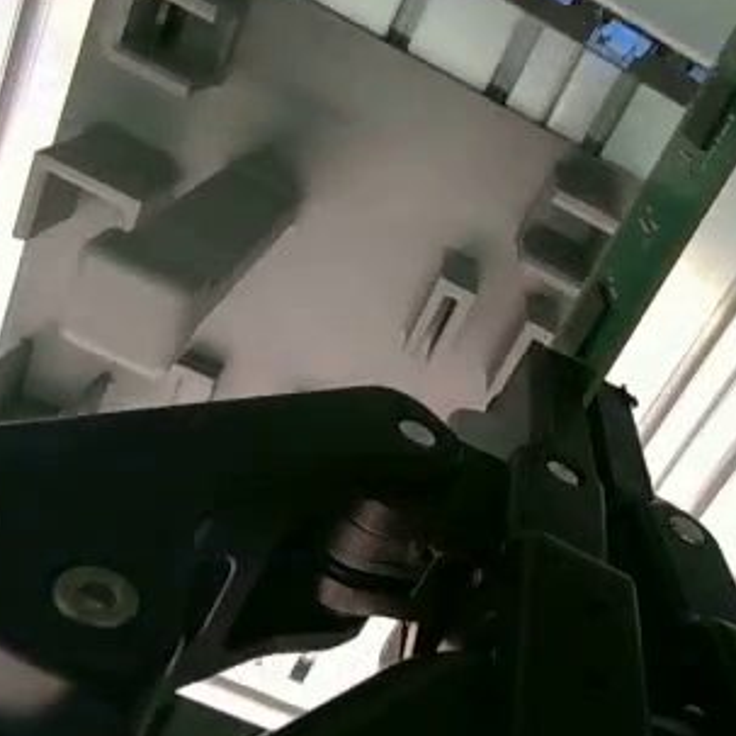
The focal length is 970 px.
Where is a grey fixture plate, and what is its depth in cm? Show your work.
Location: (411, 168)
Edge pixels: (54, 146), (525, 315)
Apparent size = sqrt((525 - 54)**2 + (315 - 146)**2) = 500 px
Physical size ~ 17.8 cm
Depth = focal length * physical size / apparent size = 970 * 17.8 / 500 = 34.5 cm
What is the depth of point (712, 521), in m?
0.43
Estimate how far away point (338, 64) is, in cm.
33.8
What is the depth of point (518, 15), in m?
0.34
